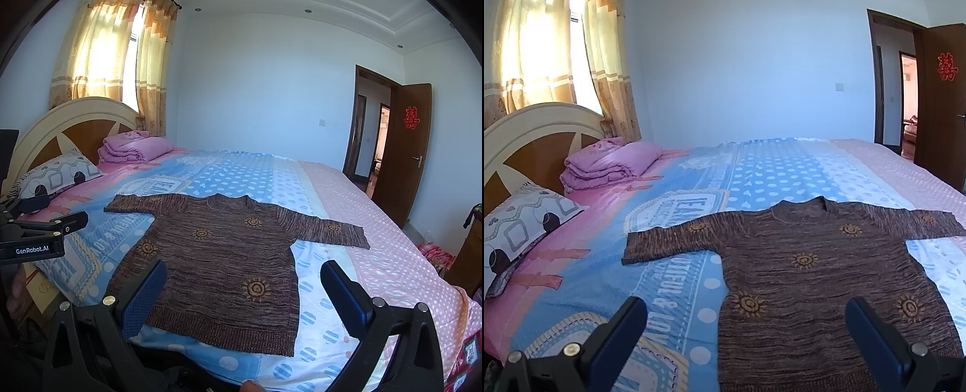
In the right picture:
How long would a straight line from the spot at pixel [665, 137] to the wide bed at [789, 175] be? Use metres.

2.00 m

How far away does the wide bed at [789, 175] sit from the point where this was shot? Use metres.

0.89 m

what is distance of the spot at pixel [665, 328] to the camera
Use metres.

0.32 m

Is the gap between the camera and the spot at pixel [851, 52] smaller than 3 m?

Yep

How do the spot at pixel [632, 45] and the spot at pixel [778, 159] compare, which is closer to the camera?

The spot at pixel [778, 159]

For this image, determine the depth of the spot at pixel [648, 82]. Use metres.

2.35 m

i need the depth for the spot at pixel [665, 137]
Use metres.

2.57 m

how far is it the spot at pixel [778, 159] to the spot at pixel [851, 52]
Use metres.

1.94 m

